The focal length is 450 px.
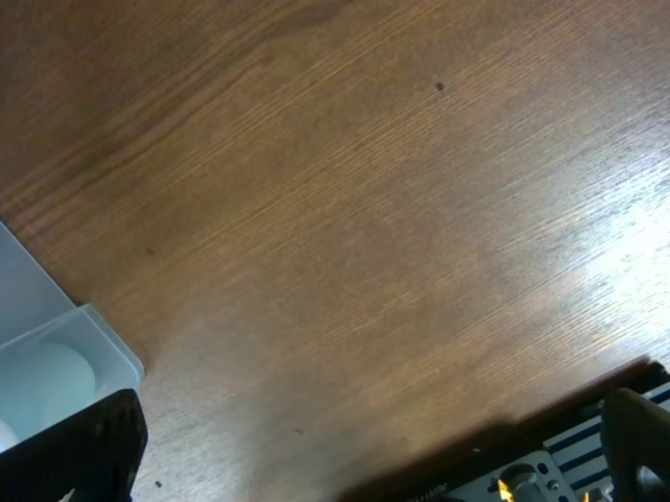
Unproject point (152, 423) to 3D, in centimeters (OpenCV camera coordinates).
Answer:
(-14.4, 13.7, 36.9)

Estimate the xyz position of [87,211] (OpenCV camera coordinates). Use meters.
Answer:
(-0.169, -0.027, 0.319)

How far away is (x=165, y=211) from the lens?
12.36 inches

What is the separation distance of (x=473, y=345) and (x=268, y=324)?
149 mm

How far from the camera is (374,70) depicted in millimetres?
274

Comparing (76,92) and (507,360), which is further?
(507,360)

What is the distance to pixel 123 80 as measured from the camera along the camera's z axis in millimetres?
291

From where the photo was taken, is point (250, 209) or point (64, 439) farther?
point (250, 209)

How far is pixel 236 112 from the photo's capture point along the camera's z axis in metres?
0.290

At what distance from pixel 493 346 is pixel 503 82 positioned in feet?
0.591

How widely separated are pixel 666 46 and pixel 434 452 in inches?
12.62

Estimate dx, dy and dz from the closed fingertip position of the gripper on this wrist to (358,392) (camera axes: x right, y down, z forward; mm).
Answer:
(12, 73, 248)

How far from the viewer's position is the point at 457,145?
0.283m

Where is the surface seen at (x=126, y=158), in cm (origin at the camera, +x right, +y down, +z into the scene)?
(-13.7, -6.1, 30.6)

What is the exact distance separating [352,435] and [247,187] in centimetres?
20.7

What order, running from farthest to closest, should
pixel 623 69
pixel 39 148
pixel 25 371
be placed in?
pixel 25 371, pixel 39 148, pixel 623 69

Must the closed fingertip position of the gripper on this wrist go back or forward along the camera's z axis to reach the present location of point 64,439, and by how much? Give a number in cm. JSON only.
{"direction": "back", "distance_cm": 1.9}

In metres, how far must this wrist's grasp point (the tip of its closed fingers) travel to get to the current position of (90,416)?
0.051

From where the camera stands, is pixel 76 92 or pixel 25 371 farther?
pixel 25 371

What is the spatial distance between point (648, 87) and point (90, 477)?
0.326 m

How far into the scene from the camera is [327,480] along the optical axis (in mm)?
371

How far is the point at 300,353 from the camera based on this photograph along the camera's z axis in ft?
1.107

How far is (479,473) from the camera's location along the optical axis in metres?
0.330

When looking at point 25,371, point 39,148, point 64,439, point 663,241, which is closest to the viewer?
point 64,439

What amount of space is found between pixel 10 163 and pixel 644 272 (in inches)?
17.11

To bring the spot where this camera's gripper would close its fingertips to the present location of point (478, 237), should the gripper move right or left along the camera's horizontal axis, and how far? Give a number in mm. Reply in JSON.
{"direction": "right", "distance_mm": 91}

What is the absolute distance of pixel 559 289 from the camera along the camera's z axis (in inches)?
11.98
